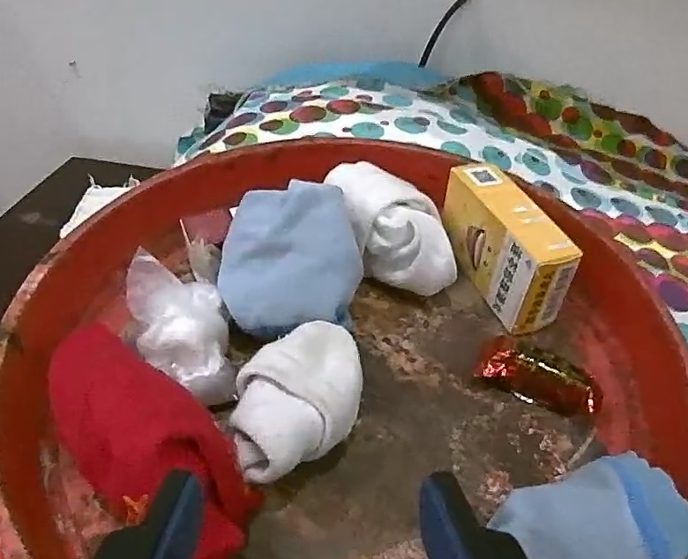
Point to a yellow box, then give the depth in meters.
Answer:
(513,249), 0.257 meters

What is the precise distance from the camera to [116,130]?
0.666 m

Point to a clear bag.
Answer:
[178,328]

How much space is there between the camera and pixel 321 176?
348mm

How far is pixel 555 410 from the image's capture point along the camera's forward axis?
0.238 metres

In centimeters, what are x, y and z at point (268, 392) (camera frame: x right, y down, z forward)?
(-2.8, 4.2, 19.8)

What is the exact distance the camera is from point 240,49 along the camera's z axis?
533 millimetres

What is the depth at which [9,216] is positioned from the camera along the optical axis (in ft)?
1.984

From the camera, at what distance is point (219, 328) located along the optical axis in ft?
0.774

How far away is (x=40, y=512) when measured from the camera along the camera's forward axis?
0.178m

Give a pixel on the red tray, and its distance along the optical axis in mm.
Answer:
[663, 346], 234 mm

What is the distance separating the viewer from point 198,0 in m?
0.508

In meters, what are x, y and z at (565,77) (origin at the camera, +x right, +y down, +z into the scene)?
(0.200, -0.185, 0.435)

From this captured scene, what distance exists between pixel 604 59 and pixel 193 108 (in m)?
0.448

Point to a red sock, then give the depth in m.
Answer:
(125,425), 0.159 m

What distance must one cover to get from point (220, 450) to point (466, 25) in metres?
0.422

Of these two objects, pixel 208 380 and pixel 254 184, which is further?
pixel 254 184

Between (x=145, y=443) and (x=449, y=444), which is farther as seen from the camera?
(x=449, y=444)

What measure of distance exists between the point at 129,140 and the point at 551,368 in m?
0.623

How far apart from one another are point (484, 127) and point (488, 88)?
5.6 centimetres

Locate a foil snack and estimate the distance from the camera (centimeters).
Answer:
(540,381), 23.6 centimeters

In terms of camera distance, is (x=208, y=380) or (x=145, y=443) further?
(x=208, y=380)
